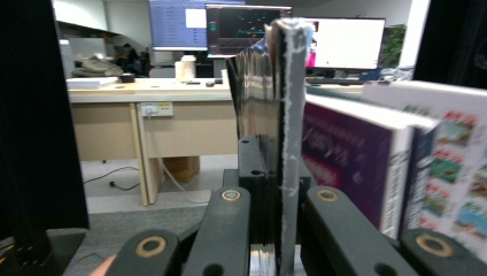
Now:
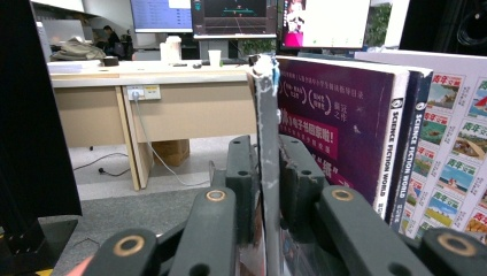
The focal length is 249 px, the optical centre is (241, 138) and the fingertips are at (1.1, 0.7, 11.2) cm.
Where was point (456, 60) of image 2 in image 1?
[470, 98]
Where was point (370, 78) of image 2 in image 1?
[371, 129]
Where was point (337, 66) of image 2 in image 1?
[337, 111]
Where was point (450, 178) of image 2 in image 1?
[467, 223]
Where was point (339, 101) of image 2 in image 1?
[341, 144]
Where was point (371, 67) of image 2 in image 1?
[374, 116]
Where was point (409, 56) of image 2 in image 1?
[420, 92]
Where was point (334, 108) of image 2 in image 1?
[336, 150]
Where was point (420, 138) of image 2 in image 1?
[432, 178]
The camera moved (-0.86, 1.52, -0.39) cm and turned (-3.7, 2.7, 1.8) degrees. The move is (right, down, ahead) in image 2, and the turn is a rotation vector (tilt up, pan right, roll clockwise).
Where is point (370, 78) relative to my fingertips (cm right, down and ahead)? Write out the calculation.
Match in image 1: (371, 129)
Lens distortion: small
Corrected for the turn = (371, 129) rotated by (3.7, -2.7, -1.8) degrees = (356, 109)
Parallax in y = 109 - 78 = 31 px
Pixels from centre = 109 - 138 = -29 px
Depth = (focal length * move down - pixels from centre * move ahead) / parallax = (249 * 1.52 - (-29) * (-0.39)) / 31 = (378.48 - 11.31) / 31 = 367.17 / 31 = 11.8 cm
Right of the camera = (x - centre x) * depth / focal length = (370 - 241) * 11.8 / 249 = 6.1 cm
Down from the camera = (y - centre y) * depth / focal length = (78 - 138) * 11.8 / 249 = -2.8 cm
From the fingertips = (right, down, depth) - fingertips = (6.1, -2.8, 11.8) - (1.1, 0.7, 11.2) = (5.0, -3.5, 0.6) cm
Between the fingers? no
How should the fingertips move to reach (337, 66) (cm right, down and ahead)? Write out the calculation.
Match in image 1: (337, 111)
Lens distortion: small
Corrected for the turn = (337, 111) rotated by (3.7, -2.7, -1.8) degrees = (323, 92)
Parallax in y = 92 - 66 = 26 px
Pixels from centre = 92 - 138 = -46 px
Depth = (focal length * move down - pixels from centre * move ahead) / parallax = (249 * 1.52 - (-46) * (-0.39)) / 26 = (378.48 - 17.94) / 26 = 360.54 / 26 = 13.9 cm
Right of the camera = (x - centre x) * depth / focal length = (337 - 241) * 13.9 / 249 = 5.4 cm
Down from the camera = (y - centre y) * depth / focal length = (66 - 138) * 13.9 / 249 = -4.0 cm
From the fingertips = (right, down, depth) - fingertips = (5.4, -4.0, 13.9) - (1.1, 0.7, 11.2) = (4.3, -4.7, 2.7) cm
Between the fingers? no
